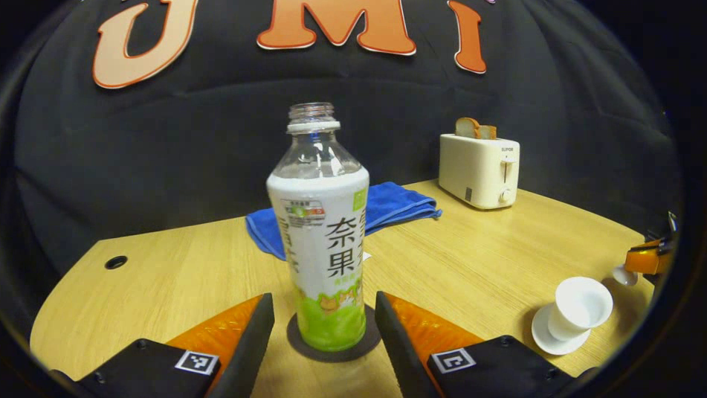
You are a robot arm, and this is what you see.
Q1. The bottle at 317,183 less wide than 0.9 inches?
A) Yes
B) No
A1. B

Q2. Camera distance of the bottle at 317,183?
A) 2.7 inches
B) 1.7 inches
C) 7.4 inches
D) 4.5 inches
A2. D

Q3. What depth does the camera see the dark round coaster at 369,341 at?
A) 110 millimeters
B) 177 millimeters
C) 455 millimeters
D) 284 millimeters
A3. B

